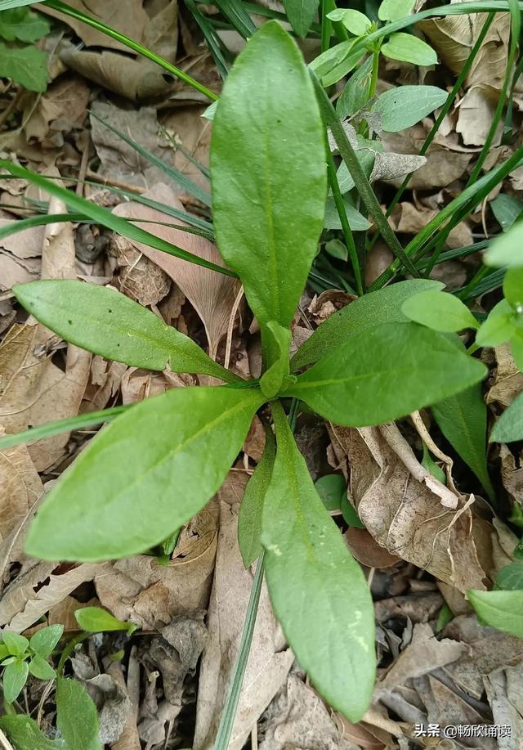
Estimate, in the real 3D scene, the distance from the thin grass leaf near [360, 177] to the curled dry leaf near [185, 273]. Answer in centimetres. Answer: 8.0 cm
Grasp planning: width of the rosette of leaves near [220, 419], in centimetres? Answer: 12.5 cm
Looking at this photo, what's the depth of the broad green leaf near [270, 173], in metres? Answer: 0.219 m
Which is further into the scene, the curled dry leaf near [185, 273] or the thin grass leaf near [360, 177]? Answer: The curled dry leaf
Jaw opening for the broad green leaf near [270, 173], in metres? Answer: 0.032 m
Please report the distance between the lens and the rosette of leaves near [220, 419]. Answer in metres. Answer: 0.220 m
